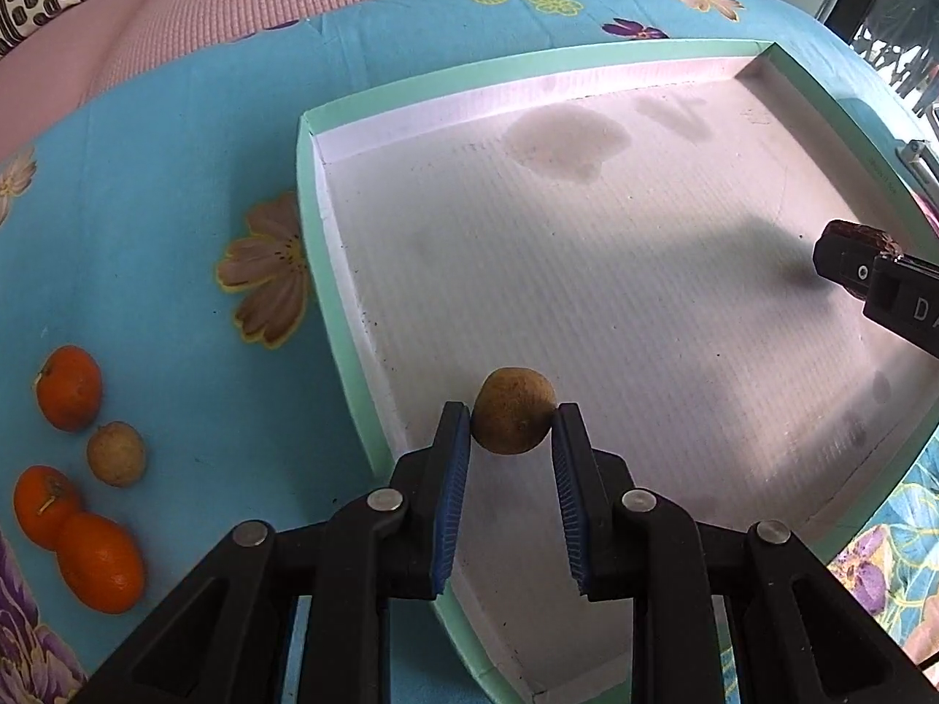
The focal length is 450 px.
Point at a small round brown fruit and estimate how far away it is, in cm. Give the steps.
Position in the image: (516, 403)
Endpoints: (500, 454), (526, 368)
Size in pixels = √((526 − 500)² + (454 − 368)²) = 90 px
True size ≈ 2.6 cm
Distance from the camera = focal length × true size ÷ size in pixels = 450 × 2.6 ÷ 90 = 13.0 cm
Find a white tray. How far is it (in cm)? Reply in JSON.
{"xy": [608, 219], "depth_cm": 18.0}
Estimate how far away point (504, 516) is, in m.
0.128
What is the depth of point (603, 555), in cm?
6.6
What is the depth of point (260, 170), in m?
0.185
